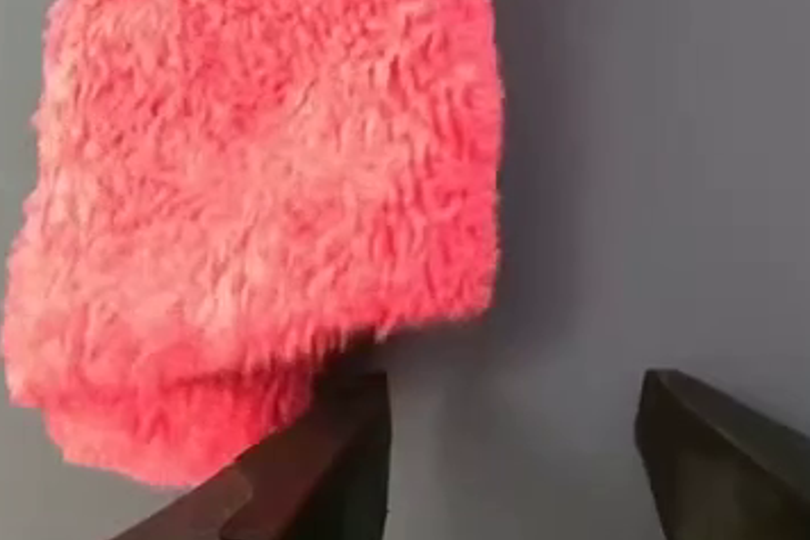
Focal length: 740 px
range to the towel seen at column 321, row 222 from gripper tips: 1.5 in
